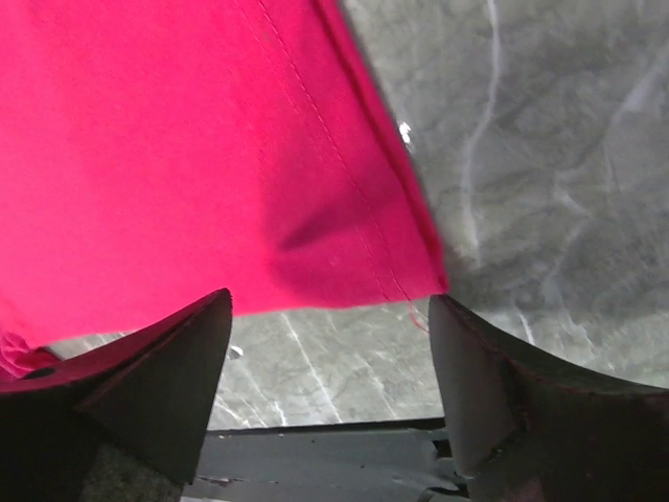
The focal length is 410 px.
I'm aiming for the cloth at pixel x=195, y=146: left or right from here? Reply in plain English. Answer: From the hand's current position, the cloth at pixel x=195, y=146 is to the left.
How far forward is the cloth at pixel x=195, y=146, measured from the fingertips along where the gripper points in mm? Reply in plain English. Answer: The approach depth from the fingertips to the cloth at pixel x=195, y=146 is about 36 mm.
